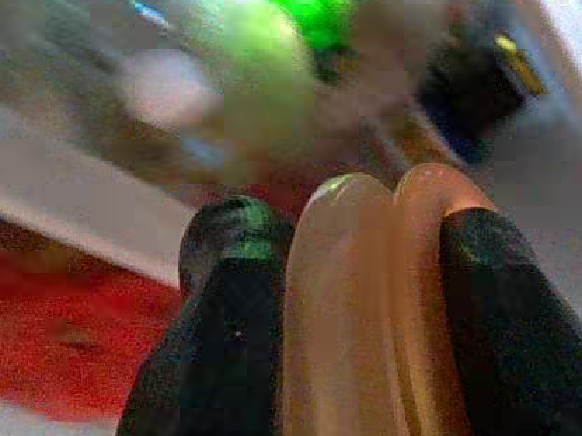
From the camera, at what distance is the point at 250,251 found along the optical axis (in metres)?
0.08

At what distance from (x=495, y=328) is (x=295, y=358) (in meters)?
0.03

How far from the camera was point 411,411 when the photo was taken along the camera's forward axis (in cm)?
6.6

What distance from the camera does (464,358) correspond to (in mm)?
68

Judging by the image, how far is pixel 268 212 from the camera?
94 millimetres

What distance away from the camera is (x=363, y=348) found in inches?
2.81

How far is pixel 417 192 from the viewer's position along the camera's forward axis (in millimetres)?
94

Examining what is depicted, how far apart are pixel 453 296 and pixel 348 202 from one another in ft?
0.08

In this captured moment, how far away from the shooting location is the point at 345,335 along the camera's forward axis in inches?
2.87

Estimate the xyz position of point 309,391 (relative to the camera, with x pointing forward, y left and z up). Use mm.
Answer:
(70, -2, -21)

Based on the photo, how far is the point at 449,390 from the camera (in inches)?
2.69

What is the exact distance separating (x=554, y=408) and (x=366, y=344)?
0.077 ft

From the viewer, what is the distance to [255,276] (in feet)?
0.24

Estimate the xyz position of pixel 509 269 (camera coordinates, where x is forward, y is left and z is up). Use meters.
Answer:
(0.071, -0.028, -0.007)

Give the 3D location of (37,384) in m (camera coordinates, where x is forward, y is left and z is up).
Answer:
(0.341, 0.148, -0.097)
